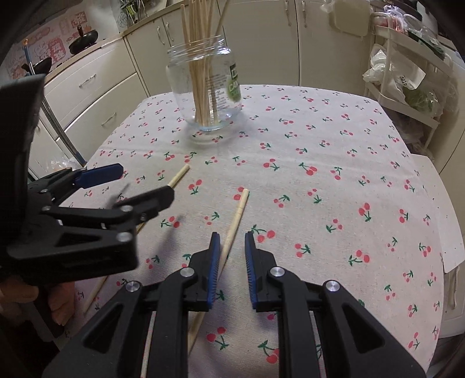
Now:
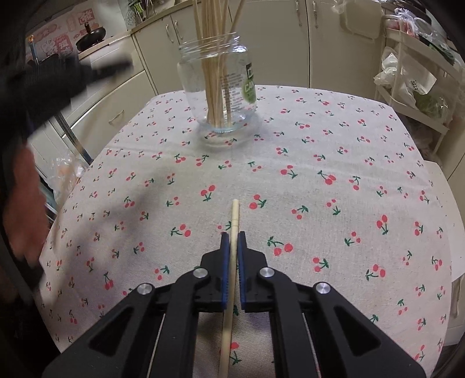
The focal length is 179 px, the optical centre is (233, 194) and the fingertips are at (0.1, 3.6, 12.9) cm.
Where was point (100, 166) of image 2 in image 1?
[94, 166]
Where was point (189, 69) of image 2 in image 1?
[177, 72]
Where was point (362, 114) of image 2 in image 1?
[347, 109]
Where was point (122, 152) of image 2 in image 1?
[115, 152]
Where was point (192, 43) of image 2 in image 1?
[180, 47]
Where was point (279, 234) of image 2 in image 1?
[262, 222]
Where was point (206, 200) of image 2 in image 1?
[193, 193]
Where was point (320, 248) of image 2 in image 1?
[302, 234]
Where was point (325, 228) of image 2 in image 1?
[306, 216]
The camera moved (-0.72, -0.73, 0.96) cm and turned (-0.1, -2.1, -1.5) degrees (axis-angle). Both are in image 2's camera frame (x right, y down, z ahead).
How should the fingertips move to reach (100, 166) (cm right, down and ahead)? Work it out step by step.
Match in image 1: (94, 166)
Lens distortion: too large to triangulate
Depth ~ 22.9 cm
Right of the camera ~ -21.8 cm
Down from the camera ~ -4.6 cm
From the fingertips = (right, down, depth) - fingertips = (-21.8, -4.6, 22.9) - (0.1, 3.6, 12.9) = (-21.9, -8.2, 10.0) cm
Would the fingertips close on that exact spot? no
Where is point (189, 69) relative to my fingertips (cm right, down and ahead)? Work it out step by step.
Match in image 1: (177, 72)
Lens distortion: too large to triangulate
Depth ~ 14.8 cm
Right of the camera ~ -4.6 cm
Down from the camera ~ -12.9 cm
From the fingertips = (right, down, depth) - fingertips = (-4.6, -12.9, 14.8) - (0.1, 3.6, 12.9) = (-4.7, -16.5, 1.9) cm
Would the fingertips close on that exact spot? no
